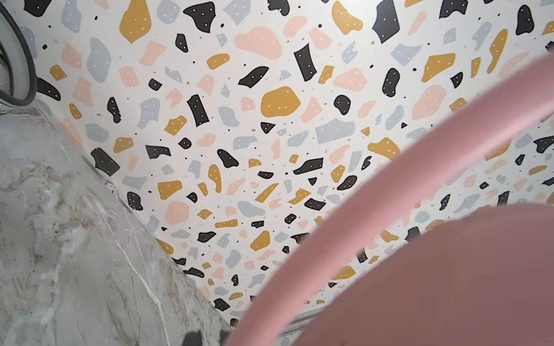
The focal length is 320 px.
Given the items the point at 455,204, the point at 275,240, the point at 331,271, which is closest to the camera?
the point at 331,271

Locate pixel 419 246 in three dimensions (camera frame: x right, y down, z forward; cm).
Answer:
(2.9, 1.5, 7.6)

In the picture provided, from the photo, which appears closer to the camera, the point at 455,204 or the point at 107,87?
the point at 107,87

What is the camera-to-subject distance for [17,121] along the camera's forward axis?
365 millimetres

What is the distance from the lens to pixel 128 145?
527 mm

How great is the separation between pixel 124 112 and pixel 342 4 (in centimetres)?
36.4

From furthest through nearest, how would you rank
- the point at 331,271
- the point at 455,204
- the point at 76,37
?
1. the point at 455,204
2. the point at 76,37
3. the point at 331,271

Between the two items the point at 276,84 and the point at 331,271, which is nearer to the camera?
the point at 331,271

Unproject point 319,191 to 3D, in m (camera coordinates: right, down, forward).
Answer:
(0.078, 0.036, 0.693)

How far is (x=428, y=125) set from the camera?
0.66 meters

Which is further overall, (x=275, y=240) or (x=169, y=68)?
(x=275, y=240)

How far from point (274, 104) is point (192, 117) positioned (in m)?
0.14

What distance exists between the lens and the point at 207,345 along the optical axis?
69.5cm

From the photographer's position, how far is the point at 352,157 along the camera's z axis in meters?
0.66

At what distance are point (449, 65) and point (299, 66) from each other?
25.1 centimetres

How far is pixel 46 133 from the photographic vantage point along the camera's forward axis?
41.1cm

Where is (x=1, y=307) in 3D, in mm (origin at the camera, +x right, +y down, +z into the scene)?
(-270, 123, 270)

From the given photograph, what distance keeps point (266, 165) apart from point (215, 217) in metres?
0.16

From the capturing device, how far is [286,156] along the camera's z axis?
62.1cm

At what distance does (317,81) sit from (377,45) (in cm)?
10.0

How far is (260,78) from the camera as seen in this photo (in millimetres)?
517

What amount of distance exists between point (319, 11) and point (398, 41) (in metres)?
0.14

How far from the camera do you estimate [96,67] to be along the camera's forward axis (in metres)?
0.44
